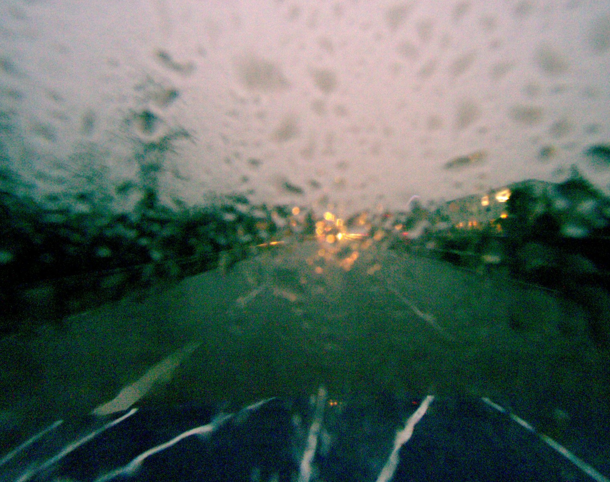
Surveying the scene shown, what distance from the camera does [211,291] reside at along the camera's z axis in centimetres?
1014

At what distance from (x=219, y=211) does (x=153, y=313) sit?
56692 millimetres

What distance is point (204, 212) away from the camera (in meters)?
60.5

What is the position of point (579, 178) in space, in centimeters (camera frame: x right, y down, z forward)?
(5362, -1219, 5839)

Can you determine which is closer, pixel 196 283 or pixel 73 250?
pixel 196 283

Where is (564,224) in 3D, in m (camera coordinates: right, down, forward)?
(23.51, -1.50, 27.13)

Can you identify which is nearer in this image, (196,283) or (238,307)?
(238,307)

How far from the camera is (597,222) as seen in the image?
23174mm

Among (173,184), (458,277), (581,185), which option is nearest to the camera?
(458,277)

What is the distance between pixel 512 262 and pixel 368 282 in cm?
637

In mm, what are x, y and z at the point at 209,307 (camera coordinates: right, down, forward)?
(-2306, 1623, 7929)

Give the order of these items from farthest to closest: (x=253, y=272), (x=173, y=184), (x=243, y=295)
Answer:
(x=173, y=184), (x=253, y=272), (x=243, y=295)

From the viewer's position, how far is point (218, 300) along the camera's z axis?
28.7ft

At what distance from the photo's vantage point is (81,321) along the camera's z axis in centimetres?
720

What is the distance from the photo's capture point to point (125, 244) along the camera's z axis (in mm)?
18993

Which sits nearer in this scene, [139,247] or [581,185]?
[139,247]

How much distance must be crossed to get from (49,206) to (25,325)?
48907 mm

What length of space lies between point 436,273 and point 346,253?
13.4 meters

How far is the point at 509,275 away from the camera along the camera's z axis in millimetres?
10017

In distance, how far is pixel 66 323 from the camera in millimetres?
7108

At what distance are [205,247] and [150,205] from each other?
223 inches

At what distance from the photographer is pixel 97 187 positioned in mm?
63451

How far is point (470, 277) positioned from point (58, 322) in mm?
11475
